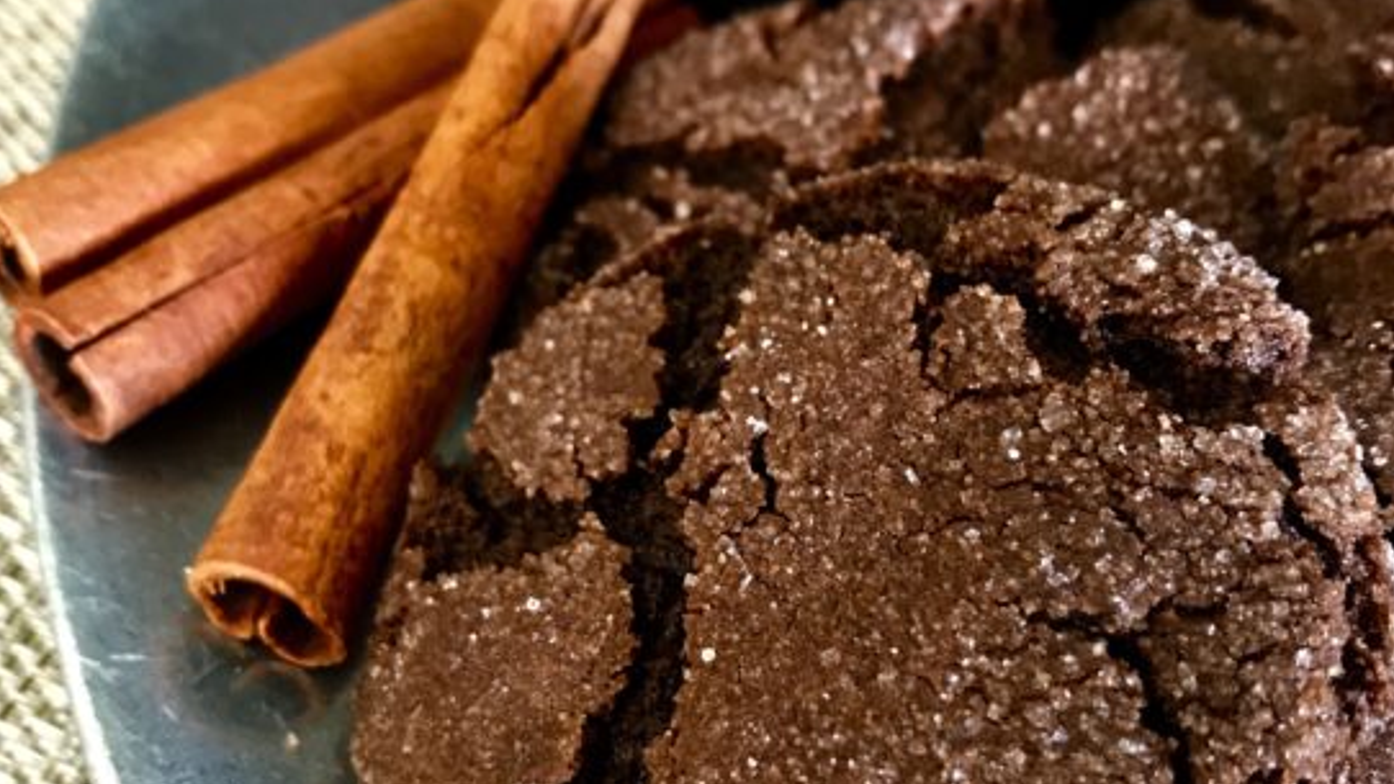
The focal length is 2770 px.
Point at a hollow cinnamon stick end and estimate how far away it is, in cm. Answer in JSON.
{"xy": [266, 613], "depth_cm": 21.9}
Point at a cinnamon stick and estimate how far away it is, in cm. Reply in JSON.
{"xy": [428, 289], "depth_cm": 22.8}
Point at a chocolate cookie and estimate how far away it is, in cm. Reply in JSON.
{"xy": [880, 667], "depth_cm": 19.0}
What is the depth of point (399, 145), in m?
0.242
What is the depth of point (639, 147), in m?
0.236
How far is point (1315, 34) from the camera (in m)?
0.226
